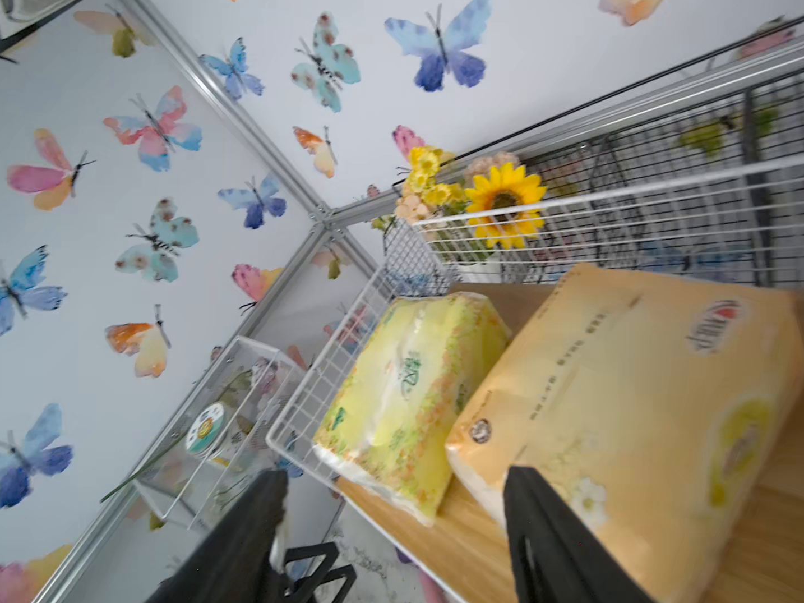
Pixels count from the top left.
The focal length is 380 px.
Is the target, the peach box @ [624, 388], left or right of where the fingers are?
right
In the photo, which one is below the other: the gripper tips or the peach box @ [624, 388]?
the gripper tips
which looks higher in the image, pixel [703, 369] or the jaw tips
pixel [703, 369]
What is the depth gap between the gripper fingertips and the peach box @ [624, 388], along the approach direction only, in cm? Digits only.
5.3
